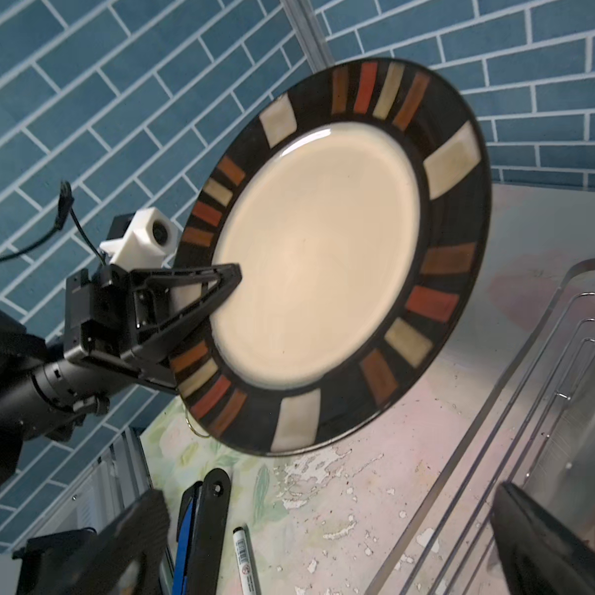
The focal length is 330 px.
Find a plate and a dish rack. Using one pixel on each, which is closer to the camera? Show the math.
Plate: pixel (344, 203), depth ≈ 20.2 cm
Dish rack: pixel (496, 453), depth ≈ 33.1 cm
Comparison: 20.2 < 33.1
Closer to the camera: plate
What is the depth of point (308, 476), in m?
0.41
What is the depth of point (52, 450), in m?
0.59
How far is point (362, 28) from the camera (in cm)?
55.6
